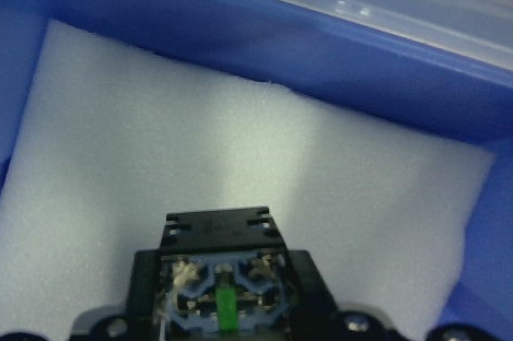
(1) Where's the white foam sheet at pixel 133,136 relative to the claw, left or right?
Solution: left
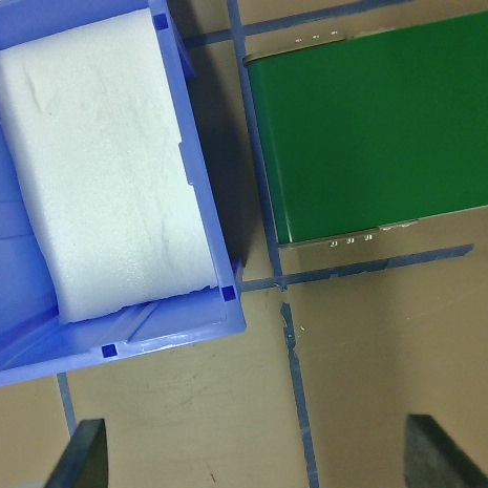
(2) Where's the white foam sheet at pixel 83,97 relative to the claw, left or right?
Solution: left
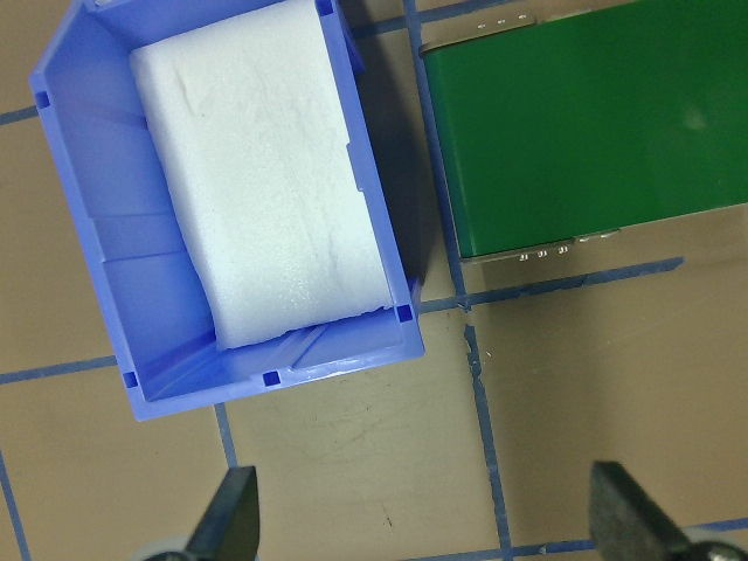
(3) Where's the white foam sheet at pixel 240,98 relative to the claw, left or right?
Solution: left
